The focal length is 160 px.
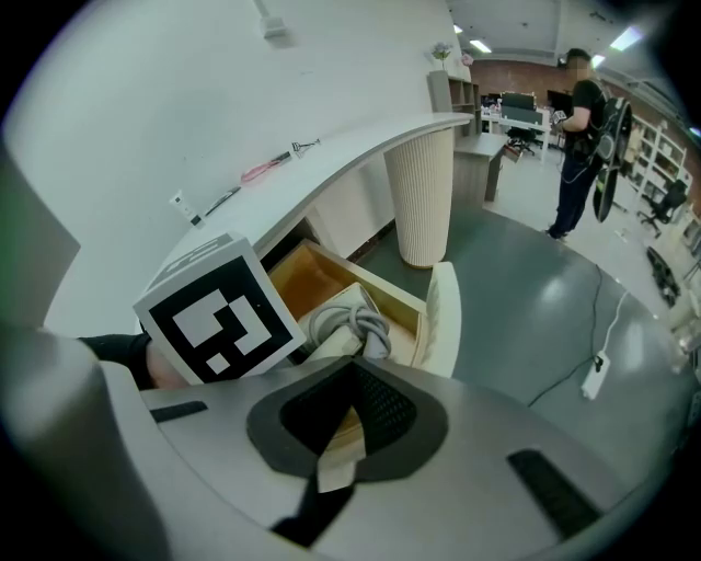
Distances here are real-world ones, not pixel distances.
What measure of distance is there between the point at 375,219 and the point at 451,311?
3.479 ft

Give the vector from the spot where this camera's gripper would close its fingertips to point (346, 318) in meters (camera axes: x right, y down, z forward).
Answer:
(0.001, -0.011, 0.065)

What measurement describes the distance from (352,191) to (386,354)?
90.6cm

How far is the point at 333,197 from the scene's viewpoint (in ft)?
2.70

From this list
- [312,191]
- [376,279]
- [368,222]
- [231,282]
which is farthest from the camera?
[368,222]

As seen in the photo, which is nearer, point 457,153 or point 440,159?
point 440,159

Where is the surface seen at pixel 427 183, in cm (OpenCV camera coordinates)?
(27.9, -35.0, 53.7)

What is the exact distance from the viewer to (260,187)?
1.029 ft

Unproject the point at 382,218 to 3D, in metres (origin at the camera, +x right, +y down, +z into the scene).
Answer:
(0.212, -0.416, 1.113)

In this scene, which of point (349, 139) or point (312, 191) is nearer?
point (312, 191)

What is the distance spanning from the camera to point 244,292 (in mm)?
68

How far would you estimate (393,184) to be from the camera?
622mm

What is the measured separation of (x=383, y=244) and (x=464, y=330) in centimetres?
72.0

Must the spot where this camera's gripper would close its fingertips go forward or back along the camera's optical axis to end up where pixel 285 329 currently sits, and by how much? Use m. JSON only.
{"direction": "back", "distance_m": 0.027}

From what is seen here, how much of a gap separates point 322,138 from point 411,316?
809mm

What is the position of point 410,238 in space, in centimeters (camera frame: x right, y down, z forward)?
(28.2, -19.5, 77.7)

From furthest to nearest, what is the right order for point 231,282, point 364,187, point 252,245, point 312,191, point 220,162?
point 364,187 > point 220,162 > point 312,191 > point 252,245 > point 231,282

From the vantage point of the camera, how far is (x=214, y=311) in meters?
0.06

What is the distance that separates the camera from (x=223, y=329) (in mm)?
62

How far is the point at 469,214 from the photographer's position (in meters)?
1.05

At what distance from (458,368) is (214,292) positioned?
2.721 feet

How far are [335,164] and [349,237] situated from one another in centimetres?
82.0

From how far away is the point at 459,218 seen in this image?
1.05m

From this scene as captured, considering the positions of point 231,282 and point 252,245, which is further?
point 252,245

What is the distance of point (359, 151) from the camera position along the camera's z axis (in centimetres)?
22.1

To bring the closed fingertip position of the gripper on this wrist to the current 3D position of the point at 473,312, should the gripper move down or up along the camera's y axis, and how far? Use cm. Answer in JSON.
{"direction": "down", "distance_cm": 11.5}

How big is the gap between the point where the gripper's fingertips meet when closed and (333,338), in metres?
0.06
